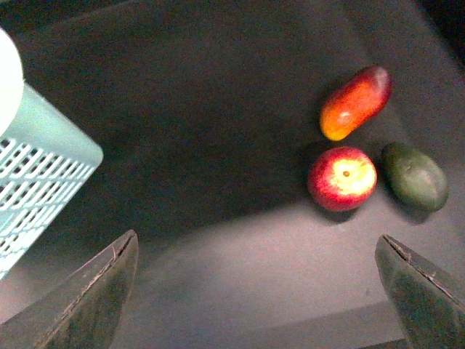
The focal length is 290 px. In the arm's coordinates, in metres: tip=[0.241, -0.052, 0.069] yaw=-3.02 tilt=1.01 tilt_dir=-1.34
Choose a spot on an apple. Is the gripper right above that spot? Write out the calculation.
Apple: pixel (343, 176)
Going straight down, the gripper lands at: (276, 302)
Gap right in the picture: about 0.084 m
Gap up in the picture: about 0.130 m
Picture right, in the arm's axes = (cos(yaw), sin(yaw)) = (cos(-3.02), sin(-3.02)) = (-0.993, -0.121)
Picture up, in the arm's axes = (-sin(yaw), cos(yaw)) = (0.121, -0.993)
Move = gap right * picture right + gap up * picture up = 0.084 * (-0.993, -0.121) + 0.130 * (0.121, -0.993) = (-0.068, -0.139) m
Target = tip + move = (0.241, -0.052) + (-0.068, -0.139) = (0.173, -0.191) m
Distance to move = sqrt((-0.068)^2 + (-0.139)^2) = 0.155 m
Lined up (within 0.02 m)? 0.155 >= 0.02, so no
